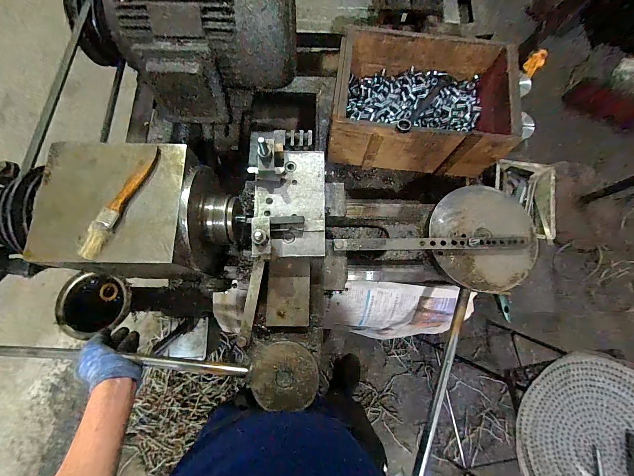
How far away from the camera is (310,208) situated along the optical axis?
1.502 ft

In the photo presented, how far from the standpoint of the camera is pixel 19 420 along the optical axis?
3.820 feet

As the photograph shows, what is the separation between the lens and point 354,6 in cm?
82.6

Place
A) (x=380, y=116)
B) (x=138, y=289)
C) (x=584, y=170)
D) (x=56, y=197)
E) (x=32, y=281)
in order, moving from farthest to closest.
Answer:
1. (x=584, y=170)
2. (x=32, y=281)
3. (x=380, y=116)
4. (x=138, y=289)
5. (x=56, y=197)

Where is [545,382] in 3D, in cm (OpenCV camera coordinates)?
(50.2, 31.8, 63.5)

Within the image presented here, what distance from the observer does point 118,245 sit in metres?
0.343

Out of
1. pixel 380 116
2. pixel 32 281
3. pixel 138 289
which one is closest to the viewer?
pixel 138 289

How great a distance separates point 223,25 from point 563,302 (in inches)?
68.37

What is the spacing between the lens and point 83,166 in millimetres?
356

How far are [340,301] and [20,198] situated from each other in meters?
0.516

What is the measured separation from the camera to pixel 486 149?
570mm

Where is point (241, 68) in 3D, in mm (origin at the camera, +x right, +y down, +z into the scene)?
(-135, -302, 515)

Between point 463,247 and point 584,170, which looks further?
point 584,170

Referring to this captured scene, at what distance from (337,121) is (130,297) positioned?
528 mm

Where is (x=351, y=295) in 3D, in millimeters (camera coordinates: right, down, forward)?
(70, 119, 595)

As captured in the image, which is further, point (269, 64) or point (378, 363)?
point (378, 363)

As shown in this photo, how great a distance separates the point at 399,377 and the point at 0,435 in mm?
1596

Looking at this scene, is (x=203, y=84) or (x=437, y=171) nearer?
(x=203, y=84)

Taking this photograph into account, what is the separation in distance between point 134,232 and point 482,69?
0.757 meters

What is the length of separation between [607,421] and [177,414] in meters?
1.267

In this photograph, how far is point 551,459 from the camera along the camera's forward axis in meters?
0.608

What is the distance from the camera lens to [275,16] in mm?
457

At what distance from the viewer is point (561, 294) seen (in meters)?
1.410
